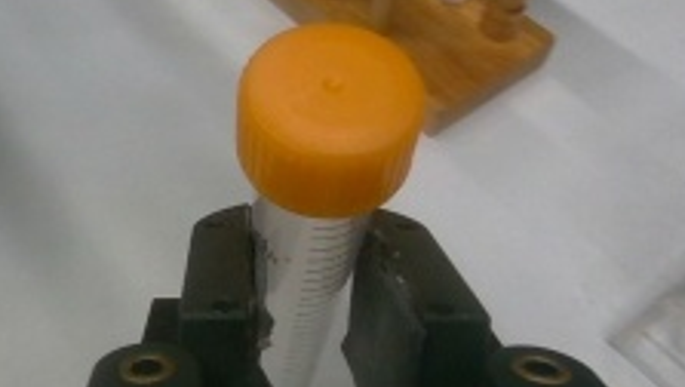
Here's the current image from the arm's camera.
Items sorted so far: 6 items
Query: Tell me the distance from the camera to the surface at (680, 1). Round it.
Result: 33cm
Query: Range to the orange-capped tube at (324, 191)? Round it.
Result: 7cm
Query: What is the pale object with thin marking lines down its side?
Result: A tube with a screw cap
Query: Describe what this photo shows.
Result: A dark two-jawed gripper is holding a tube with graduation lines and an orange cap. Behind it is a pale surface with part of a wooden object near the top. Part of a clear object shows at the lower right.
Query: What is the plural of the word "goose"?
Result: The plural of "goose" is "geese".
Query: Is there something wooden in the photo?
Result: Yes, there is a wooden object near the top of the photo.
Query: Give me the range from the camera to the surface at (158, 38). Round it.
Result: 28cm
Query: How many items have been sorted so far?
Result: 6 items
